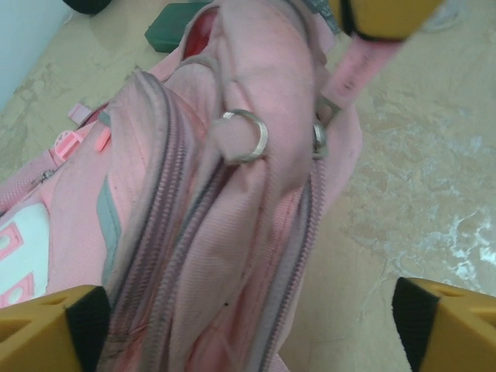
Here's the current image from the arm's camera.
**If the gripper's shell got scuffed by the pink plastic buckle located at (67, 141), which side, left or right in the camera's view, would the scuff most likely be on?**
Left

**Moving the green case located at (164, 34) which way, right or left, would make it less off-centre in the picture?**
Right

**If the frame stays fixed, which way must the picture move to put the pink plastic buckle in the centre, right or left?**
Right

